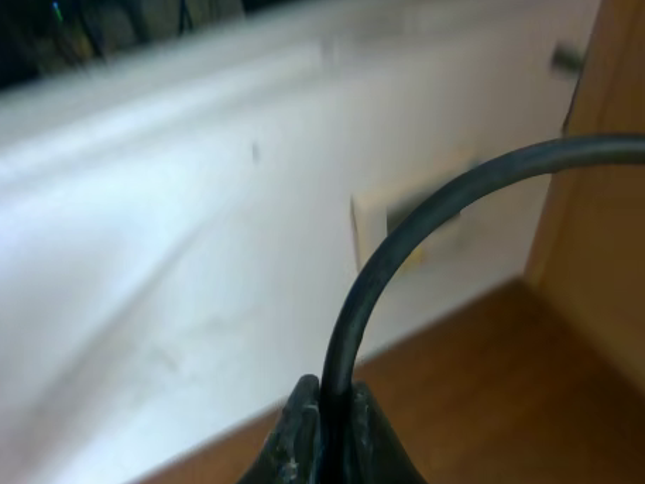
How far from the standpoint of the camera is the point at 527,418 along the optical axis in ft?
1.616

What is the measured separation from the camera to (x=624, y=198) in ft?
1.406

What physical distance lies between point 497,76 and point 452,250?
0.632ft

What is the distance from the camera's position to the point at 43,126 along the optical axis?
27.1cm

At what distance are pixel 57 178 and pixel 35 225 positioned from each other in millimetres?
32

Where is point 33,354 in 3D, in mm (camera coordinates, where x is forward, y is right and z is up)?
(328, -204, -80)

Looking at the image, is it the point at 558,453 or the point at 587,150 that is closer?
the point at 587,150

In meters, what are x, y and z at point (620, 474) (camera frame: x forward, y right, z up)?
(0.442, 0.297, -0.232)

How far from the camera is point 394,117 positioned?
341mm

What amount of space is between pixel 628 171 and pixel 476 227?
0.488ft

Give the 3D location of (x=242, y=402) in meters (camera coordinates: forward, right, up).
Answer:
(0.498, -0.086, -0.174)

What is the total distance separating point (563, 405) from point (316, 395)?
0.516 m

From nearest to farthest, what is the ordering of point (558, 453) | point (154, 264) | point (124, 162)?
1. point (124, 162)
2. point (154, 264)
3. point (558, 453)

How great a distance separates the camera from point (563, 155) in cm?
8.3

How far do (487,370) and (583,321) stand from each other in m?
0.140

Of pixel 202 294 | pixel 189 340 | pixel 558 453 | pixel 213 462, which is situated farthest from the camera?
pixel 213 462

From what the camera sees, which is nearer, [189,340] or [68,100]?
[68,100]

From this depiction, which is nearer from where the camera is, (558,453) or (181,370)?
(181,370)

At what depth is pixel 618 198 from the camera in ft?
1.430

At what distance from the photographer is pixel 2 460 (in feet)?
1.256

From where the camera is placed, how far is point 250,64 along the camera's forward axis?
0.990 feet

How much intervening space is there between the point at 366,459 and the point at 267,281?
13.07 inches

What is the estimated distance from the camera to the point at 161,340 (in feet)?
1.242
